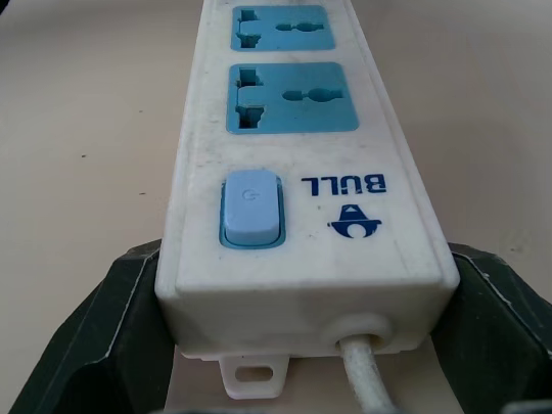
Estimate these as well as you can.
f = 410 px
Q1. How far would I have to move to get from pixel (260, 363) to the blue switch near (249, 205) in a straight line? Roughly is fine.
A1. Roughly 0.04 metres in a straight line.

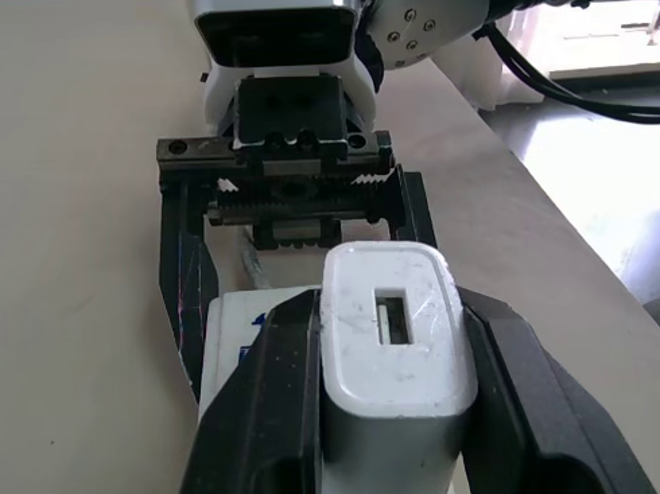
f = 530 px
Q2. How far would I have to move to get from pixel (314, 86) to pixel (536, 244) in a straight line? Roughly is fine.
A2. Roughly 0.13 metres in a straight line.

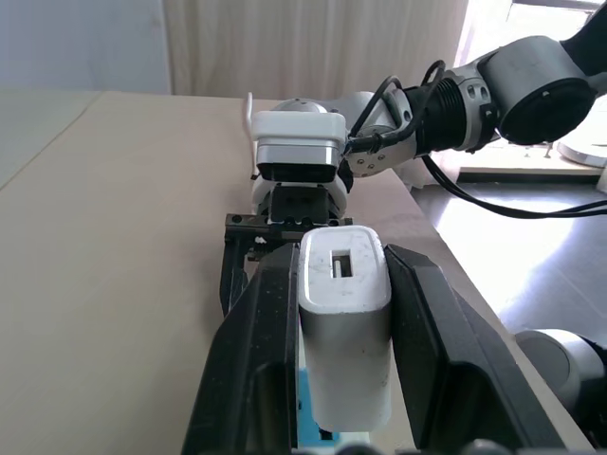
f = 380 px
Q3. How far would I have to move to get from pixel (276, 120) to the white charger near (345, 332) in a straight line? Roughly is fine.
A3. Roughly 0.12 metres in a straight line.

